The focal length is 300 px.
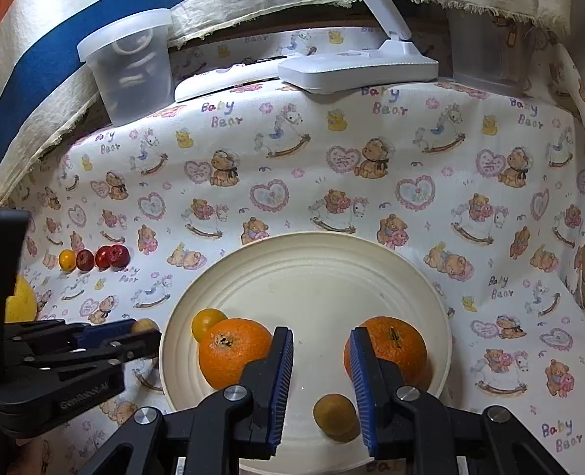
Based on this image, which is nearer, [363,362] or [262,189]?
[363,362]

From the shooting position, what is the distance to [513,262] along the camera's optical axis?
23.2 centimetres

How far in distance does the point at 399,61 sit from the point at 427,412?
0.799 ft

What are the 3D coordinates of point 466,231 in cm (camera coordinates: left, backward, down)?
(-15.5, -23.9, -0.8)

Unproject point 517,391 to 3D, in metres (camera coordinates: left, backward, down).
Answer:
(-0.157, -0.148, 0.108)

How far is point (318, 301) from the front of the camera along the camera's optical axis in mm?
229

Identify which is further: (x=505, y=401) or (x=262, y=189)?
(x=262, y=189)

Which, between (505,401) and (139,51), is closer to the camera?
(505,401)

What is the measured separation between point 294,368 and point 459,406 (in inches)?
4.58

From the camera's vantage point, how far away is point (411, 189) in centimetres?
25.2

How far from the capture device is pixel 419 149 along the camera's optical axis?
230 millimetres

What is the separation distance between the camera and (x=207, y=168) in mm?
267

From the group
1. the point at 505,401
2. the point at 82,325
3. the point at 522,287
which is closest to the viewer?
the point at 505,401

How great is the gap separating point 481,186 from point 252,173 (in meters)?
0.206

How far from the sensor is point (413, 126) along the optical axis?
0.218 meters

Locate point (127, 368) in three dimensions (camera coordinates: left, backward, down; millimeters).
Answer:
(139, -204, 103)

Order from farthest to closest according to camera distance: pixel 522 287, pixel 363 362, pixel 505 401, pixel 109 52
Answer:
pixel 522 287, pixel 109 52, pixel 505 401, pixel 363 362

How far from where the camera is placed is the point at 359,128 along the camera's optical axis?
22.8 centimetres

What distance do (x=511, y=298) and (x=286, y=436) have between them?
0.802 ft

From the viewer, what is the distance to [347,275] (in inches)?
9.57

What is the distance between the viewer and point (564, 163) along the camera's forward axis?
0.642 ft

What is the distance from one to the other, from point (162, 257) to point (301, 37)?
0.287 m

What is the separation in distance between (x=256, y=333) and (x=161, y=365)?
72 mm
